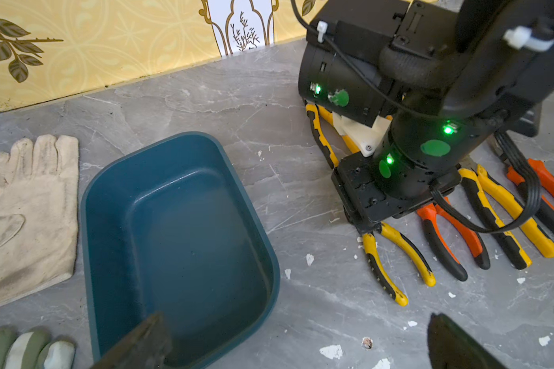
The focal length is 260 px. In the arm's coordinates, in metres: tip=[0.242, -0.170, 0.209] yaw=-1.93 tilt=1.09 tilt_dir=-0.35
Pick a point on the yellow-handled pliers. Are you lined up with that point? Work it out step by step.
Yellow-handled pliers: pixel (384, 280)
Spot straight below the gripper: (300, 360)
Error right in the image ~ 0.094 m
Error up in the image ~ 0.068 m
Image right, in the arm's axes = (cos(yaw), sin(yaw)) = (cos(-1.93), sin(-1.93)) = (-0.352, -0.936)
Image up, in the arm's axes = (-sin(yaw), cos(yaw)) = (0.936, -0.352)
Move = error right * image right + error up * image up = 0.094 * (-0.352, -0.936) + 0.068 * (0.936, -0.352) = (0.031, -0.112) m
Target = tip + move = (0.242, -0.170) + (0.031, -0.112) = (0.273, -0.282) m
Distance to move = sqrt(0.031**2 + (-0.112)**2) = 0.116 m
Lined up (within 0.02 m)? 0.116 >= 0.02, so no
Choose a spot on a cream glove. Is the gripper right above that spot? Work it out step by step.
Cream glove: pixel (13, 248)
Spot straight below the gripper: (300, 360)
Error right in the image ~ -0.361 m
Error up in the image ~ 0.113 m
Image right, in the arm's axes = (cos(yaw), sin(yaw)) = (cos(-1.93), sin(-1.93)) = (-0.352, -0.936)
Image up, in the arm's axes = (-sin(yaw), cos(yaw)) = (0.936, -0.352)
Move = error right * image right + error up * image up = -0.361 * (-0.352, -0.936) + 0.113 * (0.936, -0.352) = (0.233, 0.298) m
Target = tip + move = (0.242, -0.170) + (0.233, 0.298) = (0.475, 0.128) m
Distance to move = sqrt(0.233**2 + 0.298**2) = 0.378 m
Lined up (within 0.02 m)? 0.378 >= 0.02, so no
